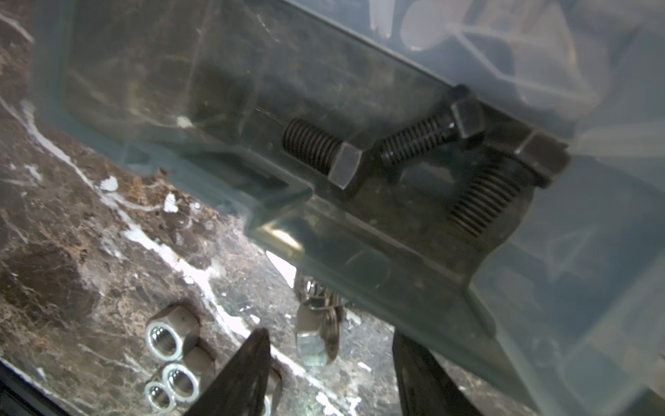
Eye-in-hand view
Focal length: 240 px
To widen the gap between the hex nut at (317, 324) and the marble by moving only the marble, should it be shoved right or left in the image?
a: left
b: right
-> a
A tight bounding box around the marble must grow to also include the hex nut at (317, 324). Which side edge has to be pushed outward, the left or right one?
a: right
b: left
-> a
Someone says the marble is farther from the camera than the hex nut at (317, 324). Are they right?
a: yes
b: no
-> a
If the marble and the hex nut at (317, 324) swapped places, would the marble end up closer to the camera than it is now?
a: yes
b: no
-> a
If the photo were flipped upside down, which of the hex nut at (317, 324) or the marble would end up nearer the top edge?
a: the hex nut
b: the marble
-> a
